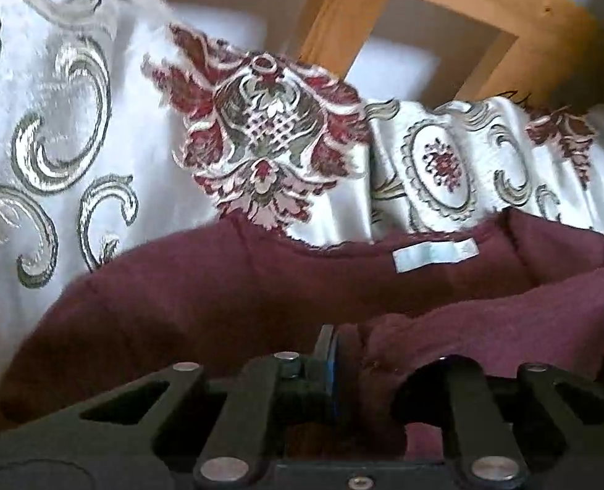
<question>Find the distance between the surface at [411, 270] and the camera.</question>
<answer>25.0 centimetres from the camera.</answer>
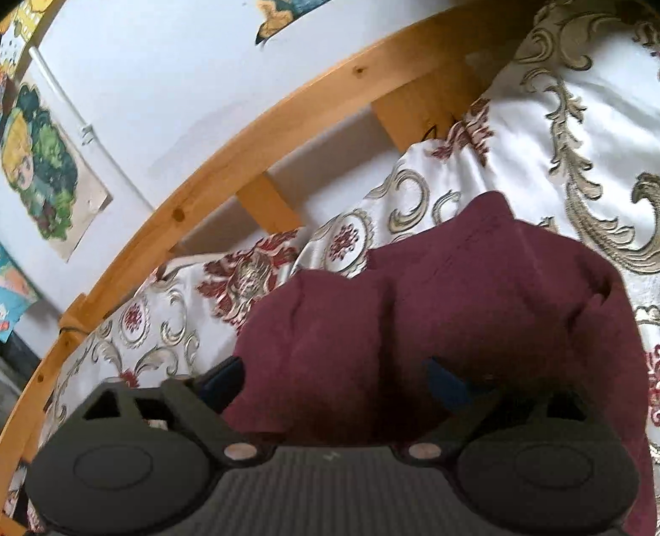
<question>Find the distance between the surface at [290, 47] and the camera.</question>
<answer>32.1 centimetres from the camera.</answer>
